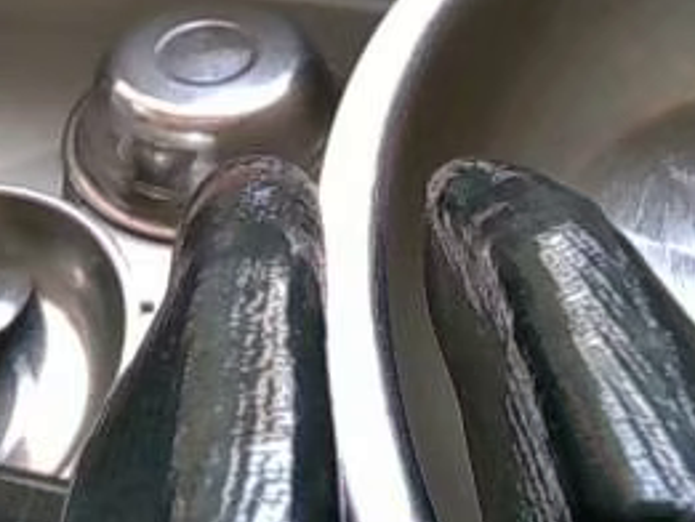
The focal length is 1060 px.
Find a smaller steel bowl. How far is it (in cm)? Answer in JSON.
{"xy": [198, 91], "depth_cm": 48.1}
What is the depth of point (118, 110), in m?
0.49
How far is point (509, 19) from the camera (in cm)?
14.4
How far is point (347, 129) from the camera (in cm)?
11.3
